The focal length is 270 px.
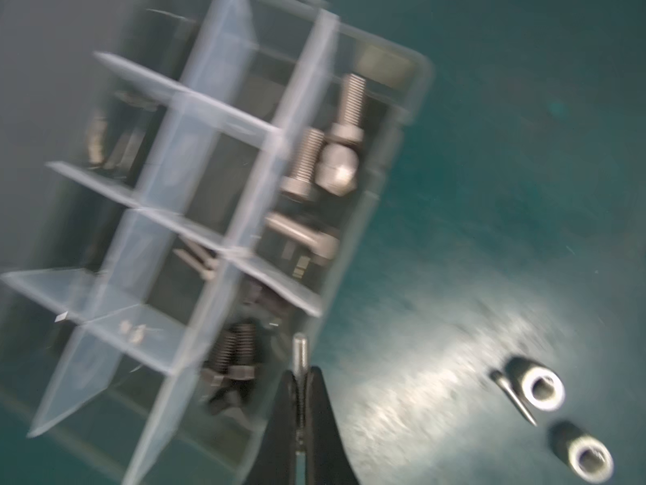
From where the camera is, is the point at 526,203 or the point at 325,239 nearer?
the point at 325,239

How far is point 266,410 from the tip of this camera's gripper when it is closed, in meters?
0.132

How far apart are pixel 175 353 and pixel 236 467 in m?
0.101

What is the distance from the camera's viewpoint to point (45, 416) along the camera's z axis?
150 mm

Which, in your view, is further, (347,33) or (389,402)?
(389,402)

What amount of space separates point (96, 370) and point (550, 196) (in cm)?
33.9

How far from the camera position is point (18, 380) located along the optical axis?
175 millimetres

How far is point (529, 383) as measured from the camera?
0.656 ft

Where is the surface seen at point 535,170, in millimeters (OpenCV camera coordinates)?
(148, -48, 205)

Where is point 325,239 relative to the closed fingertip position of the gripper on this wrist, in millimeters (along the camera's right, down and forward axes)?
(11, -50, 86)

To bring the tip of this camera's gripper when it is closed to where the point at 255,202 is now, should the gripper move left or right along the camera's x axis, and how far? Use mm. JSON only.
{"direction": "left", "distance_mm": 31}

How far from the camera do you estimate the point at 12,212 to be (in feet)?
0.671

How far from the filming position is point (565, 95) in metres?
0.205

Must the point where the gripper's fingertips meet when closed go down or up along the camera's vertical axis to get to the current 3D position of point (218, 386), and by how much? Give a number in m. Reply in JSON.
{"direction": "down", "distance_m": 0.052}

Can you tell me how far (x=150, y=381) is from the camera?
0.665 feet

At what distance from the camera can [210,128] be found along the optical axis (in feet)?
0.626

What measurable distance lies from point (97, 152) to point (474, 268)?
0.303 metres

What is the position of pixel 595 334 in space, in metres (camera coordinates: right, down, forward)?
(0.181, 0.057, 0.204)

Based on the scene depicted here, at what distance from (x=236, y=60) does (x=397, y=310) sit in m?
0.206

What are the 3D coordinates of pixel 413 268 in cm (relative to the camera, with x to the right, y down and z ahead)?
(6.4, 1.7, 20.5)

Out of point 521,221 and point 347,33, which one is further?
point 521,221

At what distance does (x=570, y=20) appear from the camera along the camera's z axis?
206 mm

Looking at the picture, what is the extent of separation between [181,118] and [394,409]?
0.233m

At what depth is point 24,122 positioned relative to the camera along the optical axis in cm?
20.6

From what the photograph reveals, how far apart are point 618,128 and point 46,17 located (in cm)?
45.4
